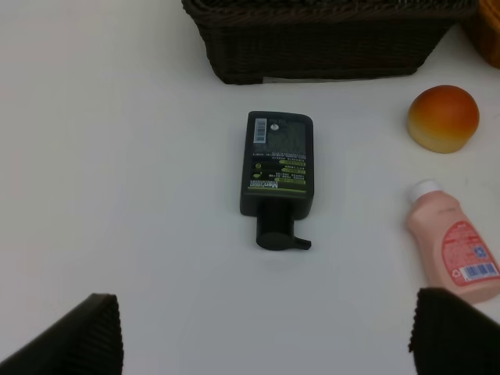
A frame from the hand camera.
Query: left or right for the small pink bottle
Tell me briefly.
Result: Right, as far as I can tell.
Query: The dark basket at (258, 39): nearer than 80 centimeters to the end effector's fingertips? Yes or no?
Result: yes
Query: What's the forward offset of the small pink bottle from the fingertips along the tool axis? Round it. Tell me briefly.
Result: 22 centimeters.
